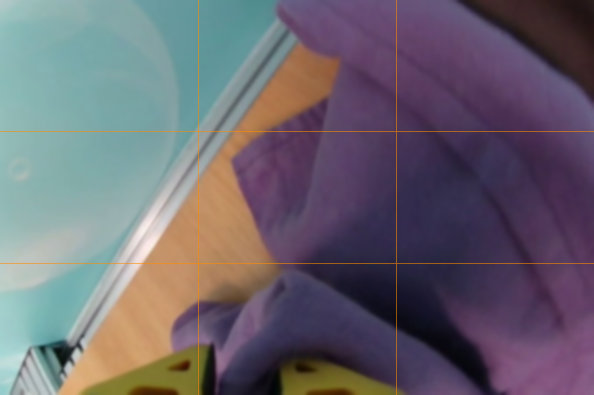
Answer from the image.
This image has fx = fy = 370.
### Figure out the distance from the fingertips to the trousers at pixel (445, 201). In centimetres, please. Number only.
8.4

